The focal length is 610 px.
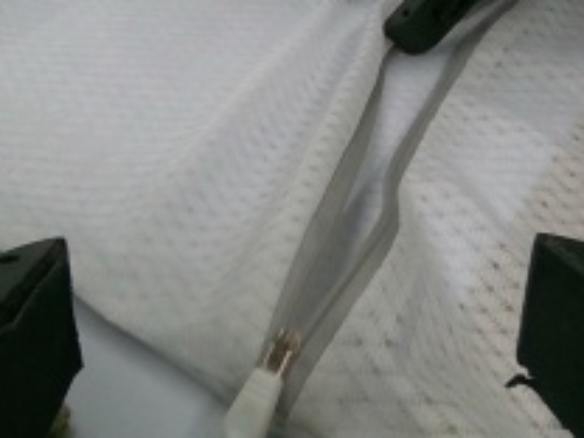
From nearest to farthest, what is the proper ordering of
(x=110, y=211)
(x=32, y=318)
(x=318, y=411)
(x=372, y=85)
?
1. (x=32, y=318)
2. (x=318, y=411)
3. (x=110, y=211)
4. (x=372, y=85)

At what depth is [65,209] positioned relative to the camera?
0.650 ft

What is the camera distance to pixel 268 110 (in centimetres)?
22.5

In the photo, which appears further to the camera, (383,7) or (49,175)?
(383,7)

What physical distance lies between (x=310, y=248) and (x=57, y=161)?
0.098 m

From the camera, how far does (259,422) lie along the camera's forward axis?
0.146 m

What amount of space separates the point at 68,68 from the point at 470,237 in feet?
0.562

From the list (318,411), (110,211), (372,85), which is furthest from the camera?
(372,85)

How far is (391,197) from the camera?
7.96 inches

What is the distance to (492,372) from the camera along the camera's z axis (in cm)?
16.2

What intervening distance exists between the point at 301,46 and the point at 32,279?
19.2cm

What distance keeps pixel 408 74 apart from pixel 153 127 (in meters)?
0.101

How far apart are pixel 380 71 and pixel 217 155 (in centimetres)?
7.7

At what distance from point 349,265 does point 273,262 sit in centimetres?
2.4

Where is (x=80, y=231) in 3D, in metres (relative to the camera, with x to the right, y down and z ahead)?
(-0.069, 0.004, 0.192)

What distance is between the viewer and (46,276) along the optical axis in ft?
0.276

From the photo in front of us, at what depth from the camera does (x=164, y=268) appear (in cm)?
18.4

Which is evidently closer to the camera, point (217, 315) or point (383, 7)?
point (217, 315)

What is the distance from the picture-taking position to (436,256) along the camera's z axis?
18.8cm

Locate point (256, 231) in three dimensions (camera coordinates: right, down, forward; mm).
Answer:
(-11, 4, 193)

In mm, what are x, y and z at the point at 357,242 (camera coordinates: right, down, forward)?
(20, 7, 192)

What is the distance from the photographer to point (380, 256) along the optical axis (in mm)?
188
